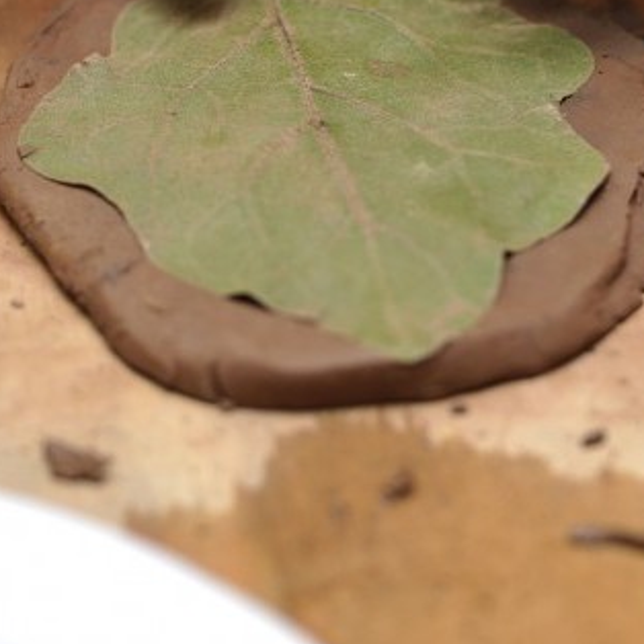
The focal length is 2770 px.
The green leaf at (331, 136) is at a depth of 395 millimetres.
